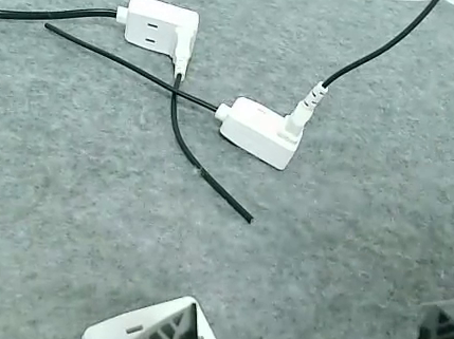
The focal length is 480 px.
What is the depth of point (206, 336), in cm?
20.2
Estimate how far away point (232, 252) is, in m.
0.262
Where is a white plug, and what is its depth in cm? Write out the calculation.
Location: (160, 27)
Opposite edges: (126, 25), (193, 45)
Size in pixels = sqrt((193 - 126)^2 + (45 - 25)^2) = 70 px
Actual size ≈ 5.2 cm
Distance from the camera = focal length * actual size / size in pixels = 480 * 5.2 / 70 = 35.7 cm
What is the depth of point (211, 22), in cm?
42.8
